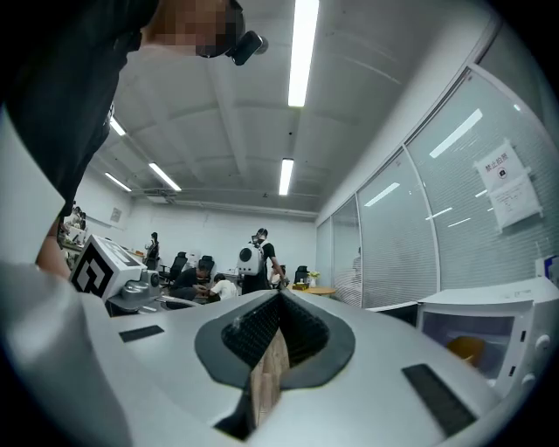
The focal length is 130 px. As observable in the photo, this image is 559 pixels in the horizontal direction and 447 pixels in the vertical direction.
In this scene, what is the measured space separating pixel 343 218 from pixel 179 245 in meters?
4.75

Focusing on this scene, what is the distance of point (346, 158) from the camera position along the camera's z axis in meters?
2.34

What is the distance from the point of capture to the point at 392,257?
44.38 inches

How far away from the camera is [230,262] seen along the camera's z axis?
3646mm

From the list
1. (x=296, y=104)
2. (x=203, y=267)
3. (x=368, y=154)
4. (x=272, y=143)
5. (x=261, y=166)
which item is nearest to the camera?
(x=296, y=104)

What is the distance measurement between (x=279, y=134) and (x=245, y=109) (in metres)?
0.85

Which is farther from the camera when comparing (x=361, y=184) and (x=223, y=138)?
(x=223, y=138)

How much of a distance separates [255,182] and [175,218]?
309.3 cm

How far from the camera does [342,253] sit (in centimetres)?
223.1

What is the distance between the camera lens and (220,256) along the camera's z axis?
145.00 inches

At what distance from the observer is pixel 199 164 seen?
341.4cm

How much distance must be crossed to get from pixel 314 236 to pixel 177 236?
4.49 metres

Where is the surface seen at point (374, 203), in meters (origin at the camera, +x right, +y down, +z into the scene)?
(1.235, -0.265, 1.526)

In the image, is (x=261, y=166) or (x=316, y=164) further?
(x=261, y=166)

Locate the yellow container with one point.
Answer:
(465,347)

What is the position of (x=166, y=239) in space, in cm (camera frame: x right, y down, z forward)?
(-391.4, 54.1, 367.7)

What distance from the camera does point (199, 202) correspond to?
12.228 feet

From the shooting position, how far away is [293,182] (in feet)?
12.56
